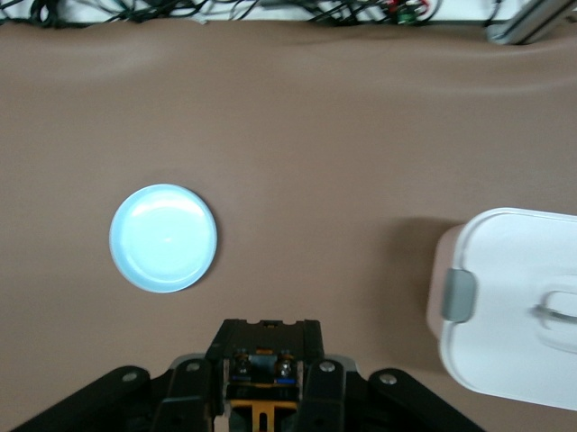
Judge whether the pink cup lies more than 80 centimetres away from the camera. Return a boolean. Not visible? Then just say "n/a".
n/a
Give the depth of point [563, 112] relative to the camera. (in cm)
About 57.0 centimetres
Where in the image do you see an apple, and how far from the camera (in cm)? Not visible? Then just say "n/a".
n/a
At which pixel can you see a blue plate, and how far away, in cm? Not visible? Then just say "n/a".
[162, 238], 60.9 centimetres
